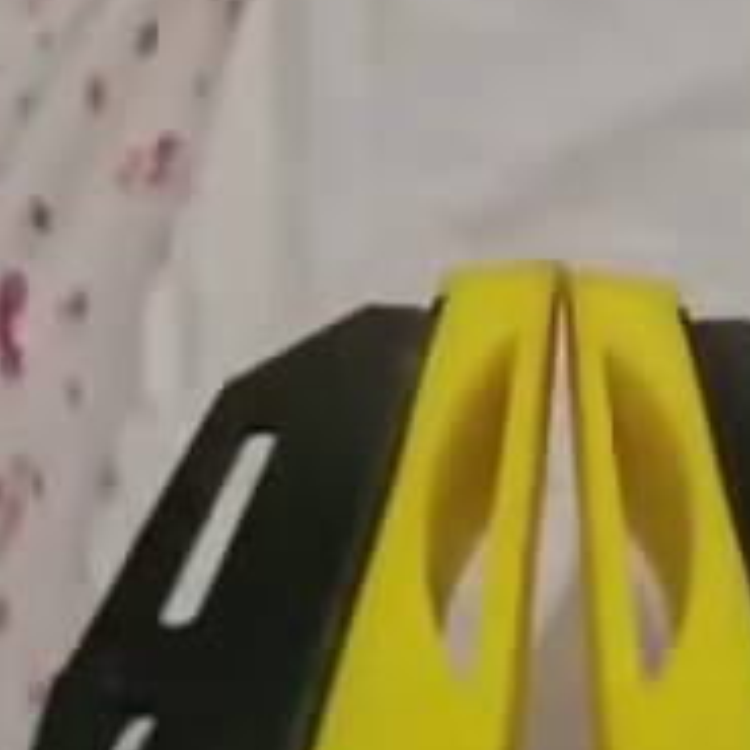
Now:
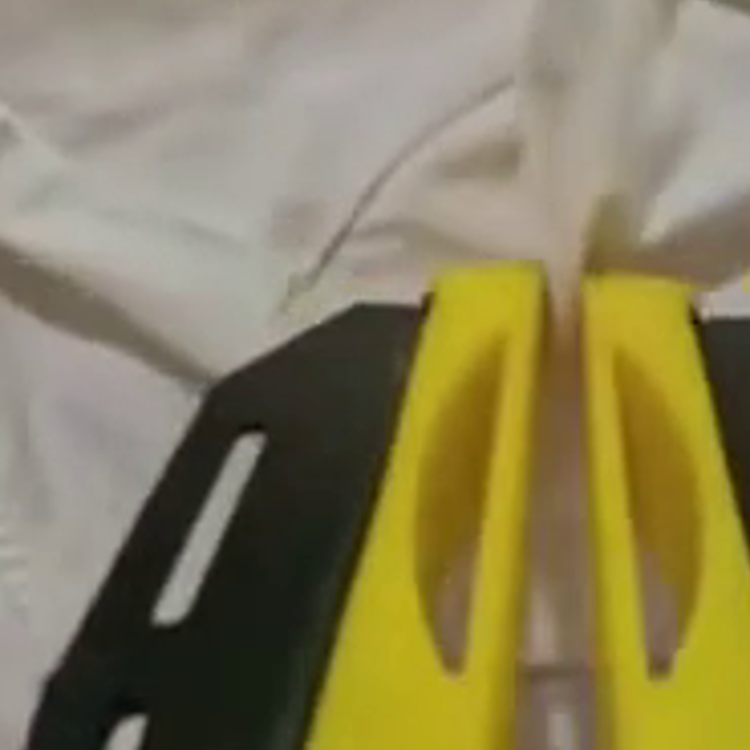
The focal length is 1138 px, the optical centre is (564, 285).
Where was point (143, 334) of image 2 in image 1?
hidden
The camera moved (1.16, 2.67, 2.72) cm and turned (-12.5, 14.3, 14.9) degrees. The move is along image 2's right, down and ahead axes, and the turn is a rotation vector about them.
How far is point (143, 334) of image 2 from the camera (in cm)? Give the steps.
Match in image 1: hidden, so can't triangulate
Estimated depth ≈ 16.7 cm
